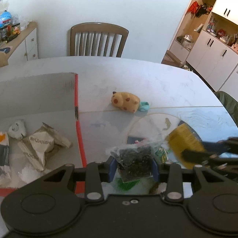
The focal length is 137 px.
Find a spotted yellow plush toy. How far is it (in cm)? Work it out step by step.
Position in the image: (125, 101)
Endpoints: (111, 97), (139, 105)
Span in pixels = sqrt((139 - 111)^2 + (105 - 97)^2) = 29 px
Physical span ≈ 7.4 cm
Distance = focal length * physical span / span in pixels = 137 * 7.4 / 29 = 35.0 cm
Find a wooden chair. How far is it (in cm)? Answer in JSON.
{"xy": [100, 44], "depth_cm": 94.7}
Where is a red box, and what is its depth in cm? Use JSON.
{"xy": [79, 128], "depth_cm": 18.0}
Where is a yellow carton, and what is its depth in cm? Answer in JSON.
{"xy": [185, 144], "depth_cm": 18.2}
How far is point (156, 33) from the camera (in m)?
1.093
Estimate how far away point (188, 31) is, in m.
2.300
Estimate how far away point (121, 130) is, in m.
0.328
